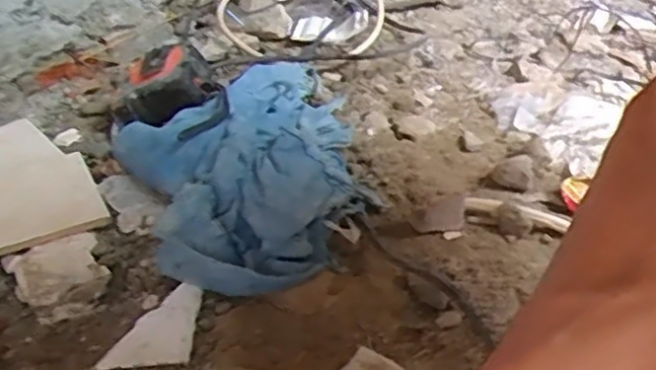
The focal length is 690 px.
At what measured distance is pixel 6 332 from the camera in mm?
476

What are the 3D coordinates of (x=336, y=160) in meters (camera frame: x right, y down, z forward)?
(0.008, -0.022, 0.606)

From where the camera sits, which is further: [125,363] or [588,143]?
[588,143]

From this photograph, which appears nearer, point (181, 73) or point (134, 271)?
point (134, 271)

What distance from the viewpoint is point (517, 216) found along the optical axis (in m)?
0.526

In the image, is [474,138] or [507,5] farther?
[507,5]

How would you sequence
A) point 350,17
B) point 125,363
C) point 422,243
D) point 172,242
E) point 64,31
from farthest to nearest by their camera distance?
1. point 350,17
2. point 64,31
3. point 422,243
4. point 172,242
5. point 125,363

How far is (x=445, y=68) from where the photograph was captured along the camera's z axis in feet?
2.532

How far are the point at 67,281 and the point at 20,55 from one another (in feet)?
1.161

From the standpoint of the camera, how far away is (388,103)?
2.310 feet

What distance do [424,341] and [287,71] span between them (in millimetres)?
329

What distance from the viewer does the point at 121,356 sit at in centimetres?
43.4

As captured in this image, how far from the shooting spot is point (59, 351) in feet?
1.496

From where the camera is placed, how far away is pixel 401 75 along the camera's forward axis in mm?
753

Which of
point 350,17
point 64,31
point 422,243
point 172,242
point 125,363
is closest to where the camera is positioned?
point 125,363

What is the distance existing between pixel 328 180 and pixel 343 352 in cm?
15.0

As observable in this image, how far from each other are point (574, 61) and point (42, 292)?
58.7 cm

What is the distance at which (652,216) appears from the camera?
0.618 ft

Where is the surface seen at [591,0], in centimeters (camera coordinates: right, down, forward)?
(34.4, -24.1, 90.6)

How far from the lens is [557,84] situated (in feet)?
2.363

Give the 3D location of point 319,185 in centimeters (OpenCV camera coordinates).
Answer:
(-0.7, 0.1, 53.5)

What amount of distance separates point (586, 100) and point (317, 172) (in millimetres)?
306

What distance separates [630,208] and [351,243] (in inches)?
13.56
